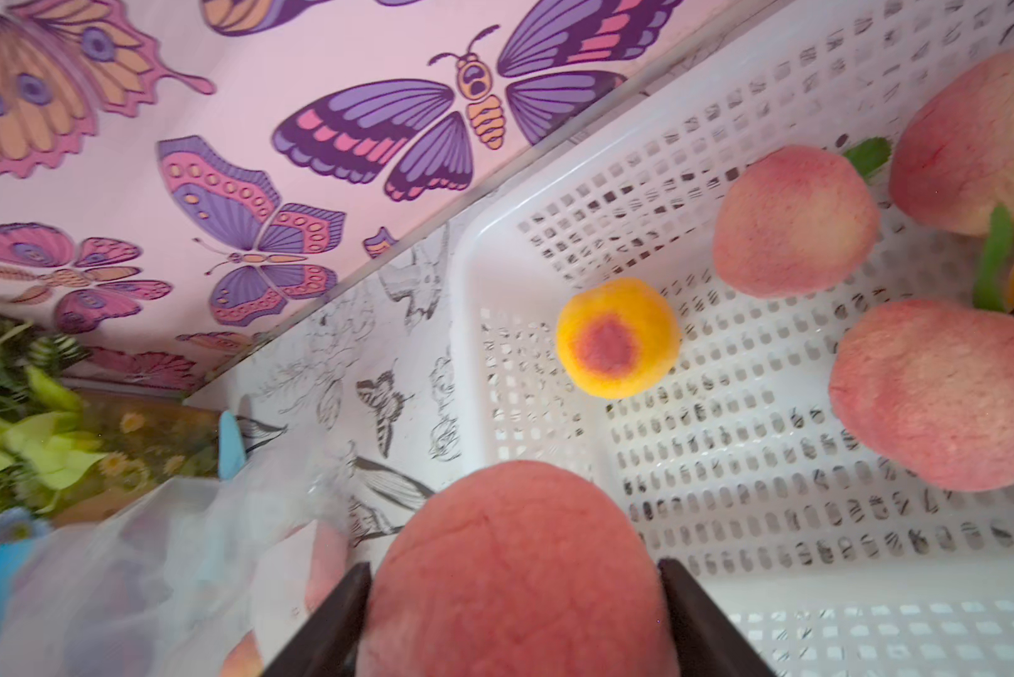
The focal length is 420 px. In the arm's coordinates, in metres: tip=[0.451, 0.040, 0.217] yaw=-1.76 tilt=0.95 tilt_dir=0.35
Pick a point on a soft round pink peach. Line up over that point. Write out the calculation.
Soft round pink peach: pixel (519, 634)
Spot straight below the gripper: (517, 588)
Gap right in the picture ≈ 0.018 m
Gap up in the picture ≈ 0.000 m
Picture right, in the arm's axes = (cos(yaw), sin(yaw)) = (cos(-1.76), sin(-1.76)) = (-0.188, -0.982)
Picture up, in the arm's axes = (-sin(yaw), cos(yaw)) = (0.982, -0.188)
Move = gap right × picture right + gap up × picture up = 0.018 × (-0.188, -0.982) + 0.000 × (0.982, -0.188) = (-0.003, -0.018) m
New position = tip + move = (0.451, 0.040) + (-0.003, -0.018) = (0.448, 0.022) m
Distance to move = √((-0.003)² + (-0.018)²) = 0.018 m
Already lined up (within 0.02 m)? 0.018 < 0.02, so yes
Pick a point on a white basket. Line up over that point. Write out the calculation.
White basket: pixel (929, 608)
Spot straight below the gripper: (517, 588)
Gap right in the picture ≈ 0.089 m
Gap up in the picture ≈ -0.026 m
Picture right, in the arm's axes = (cos(yaw), sin(yaw)) = (cos(-1.76), sin(-1.76)) = (-0.188, -0.982)
Picture up, in the arm's axes = (-sin(yaw), cos(yaw)) = (0.982, -0.188)
Move = gap right × picture right + gap up × picture up = 0.089 × (-0.188, -0.982) + (-0.026) × (0.982, -0.188) = (-0.042, -0.083) m
New position = tip + move = (0.451, 0.040) + (-0.042, -0.083) = (0.409, -0.043) m
Distance to move = √((-0.042)² + (-0.083)²) = 0.093 m
Already lined up (within 0.02 m)? 0.093 ≥ 0.02, so no
